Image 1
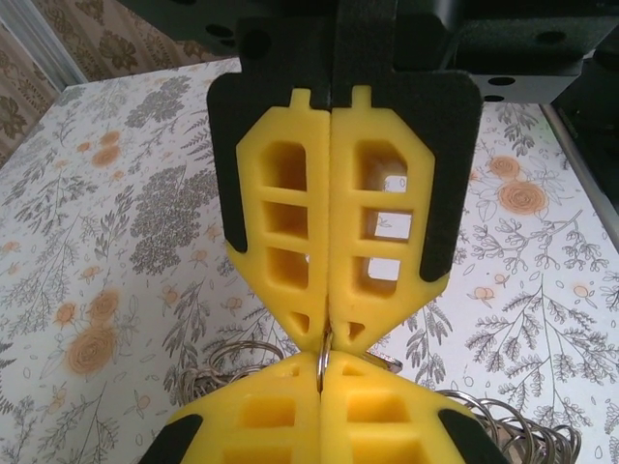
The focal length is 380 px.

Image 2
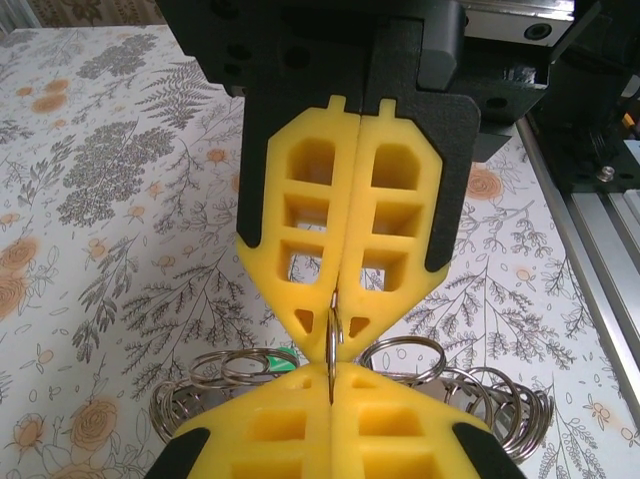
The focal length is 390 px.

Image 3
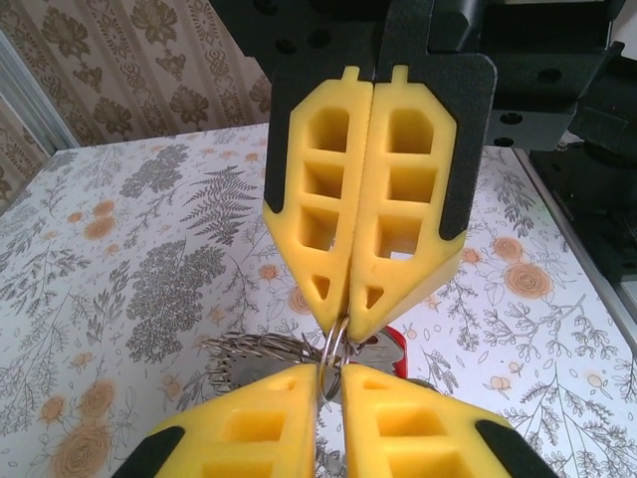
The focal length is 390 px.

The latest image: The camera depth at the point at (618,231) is 14.5 inches.
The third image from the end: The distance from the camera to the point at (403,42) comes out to 2.5 inches.
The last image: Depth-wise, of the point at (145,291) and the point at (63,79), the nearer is the point at (145,291).
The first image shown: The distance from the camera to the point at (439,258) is 3.0 inches.
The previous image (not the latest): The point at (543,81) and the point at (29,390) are 12.6 inches apart.
